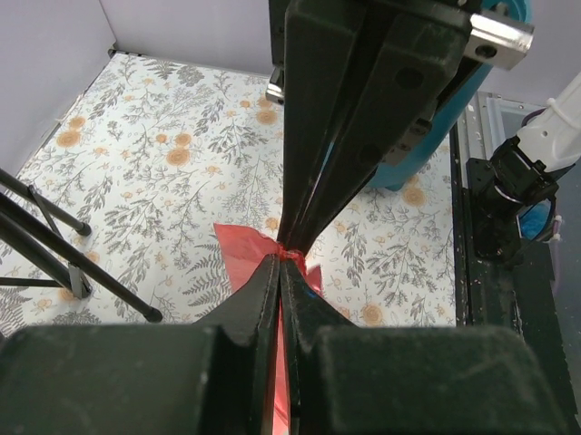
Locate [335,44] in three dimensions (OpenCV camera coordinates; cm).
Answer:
(1.5, -5.0, 10.1)

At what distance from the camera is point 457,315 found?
1.602 ft

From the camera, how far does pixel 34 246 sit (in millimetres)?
358

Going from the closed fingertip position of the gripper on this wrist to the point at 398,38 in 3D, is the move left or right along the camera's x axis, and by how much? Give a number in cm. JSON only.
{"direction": "right", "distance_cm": 3.3}

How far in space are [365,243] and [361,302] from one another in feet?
0.307

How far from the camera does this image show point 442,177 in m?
0.614

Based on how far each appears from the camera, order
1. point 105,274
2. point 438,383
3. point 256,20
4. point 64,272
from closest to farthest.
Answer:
1. point 438,383
2. point 105,274
3. point 64,272
4. point 256,20

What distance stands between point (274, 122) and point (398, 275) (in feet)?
1.162

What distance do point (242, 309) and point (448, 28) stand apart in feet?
0.304

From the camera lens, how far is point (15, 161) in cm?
58.9

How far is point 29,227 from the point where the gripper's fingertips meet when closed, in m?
0.255

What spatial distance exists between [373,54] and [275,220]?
45.2 cm

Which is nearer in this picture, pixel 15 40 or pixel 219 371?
pixel 219 371

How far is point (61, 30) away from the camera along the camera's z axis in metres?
0.633

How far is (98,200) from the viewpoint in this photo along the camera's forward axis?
0.559m

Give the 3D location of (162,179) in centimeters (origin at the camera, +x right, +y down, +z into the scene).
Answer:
(-19.9, -6.8, 58.6)

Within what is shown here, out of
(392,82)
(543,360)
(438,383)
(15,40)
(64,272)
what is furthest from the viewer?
(15,40)

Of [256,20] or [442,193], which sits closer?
[442,193]

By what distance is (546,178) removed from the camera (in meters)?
0.459

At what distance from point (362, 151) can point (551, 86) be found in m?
0.793

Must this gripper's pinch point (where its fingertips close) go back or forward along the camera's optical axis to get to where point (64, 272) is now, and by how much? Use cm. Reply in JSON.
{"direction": "forward", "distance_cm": 26.5}

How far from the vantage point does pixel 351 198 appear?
0.157m

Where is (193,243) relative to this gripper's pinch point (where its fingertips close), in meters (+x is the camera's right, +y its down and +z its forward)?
(-0.131, 0.015, 0.379)

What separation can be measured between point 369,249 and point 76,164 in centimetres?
50.2

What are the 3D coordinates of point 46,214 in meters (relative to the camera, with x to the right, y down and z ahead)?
(-0.267, -0.007, 0.398)

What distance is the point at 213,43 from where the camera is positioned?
744 mm

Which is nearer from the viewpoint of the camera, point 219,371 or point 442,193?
point 219,371
